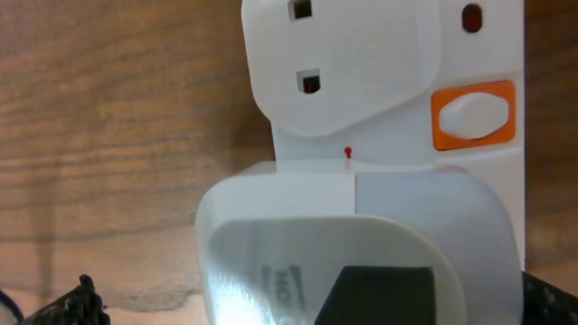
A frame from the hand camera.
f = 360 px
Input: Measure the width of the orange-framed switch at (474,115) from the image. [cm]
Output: Approximately 2.1 cm.
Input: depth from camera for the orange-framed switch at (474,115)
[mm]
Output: Approximately 88 mm.
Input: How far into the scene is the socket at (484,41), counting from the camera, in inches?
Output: Approximately 3.3 in.
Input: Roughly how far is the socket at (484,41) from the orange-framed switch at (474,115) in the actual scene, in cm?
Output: Approximately 1.7 cm.
